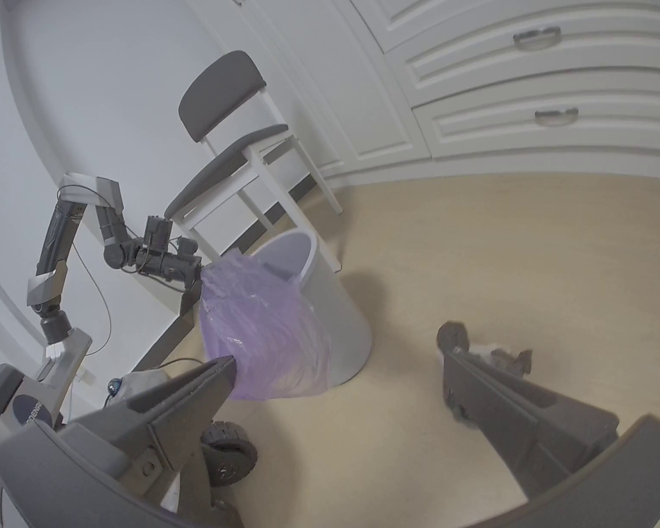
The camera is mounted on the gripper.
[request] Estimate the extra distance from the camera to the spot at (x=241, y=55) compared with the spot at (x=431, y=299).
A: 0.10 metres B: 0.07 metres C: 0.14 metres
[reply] C
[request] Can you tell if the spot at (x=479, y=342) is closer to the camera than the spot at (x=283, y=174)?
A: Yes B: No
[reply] A
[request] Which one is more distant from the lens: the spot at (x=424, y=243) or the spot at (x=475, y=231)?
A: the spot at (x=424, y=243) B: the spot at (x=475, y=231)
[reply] A
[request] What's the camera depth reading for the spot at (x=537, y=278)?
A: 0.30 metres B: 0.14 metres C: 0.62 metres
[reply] A
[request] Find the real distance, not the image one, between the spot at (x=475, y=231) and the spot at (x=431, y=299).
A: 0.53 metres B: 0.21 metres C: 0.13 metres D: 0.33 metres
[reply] B
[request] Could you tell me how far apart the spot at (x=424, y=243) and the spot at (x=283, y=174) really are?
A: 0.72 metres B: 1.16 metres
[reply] B
